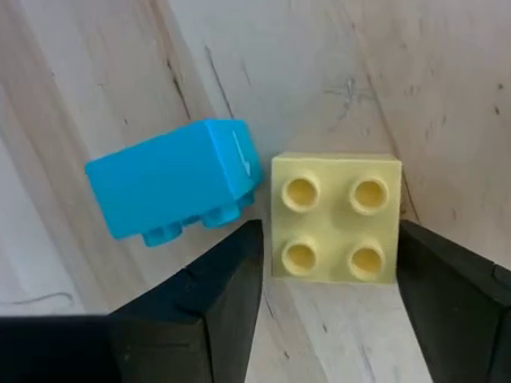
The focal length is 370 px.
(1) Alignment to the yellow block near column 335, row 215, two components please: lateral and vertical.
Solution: Left: 0 centimeters / up: 2 centimeters
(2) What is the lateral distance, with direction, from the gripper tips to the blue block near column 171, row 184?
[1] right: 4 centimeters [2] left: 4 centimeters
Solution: [2] left: 4 centimeters
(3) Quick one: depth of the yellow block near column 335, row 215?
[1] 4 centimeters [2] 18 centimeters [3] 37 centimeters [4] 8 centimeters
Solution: [4] 8 centimeters
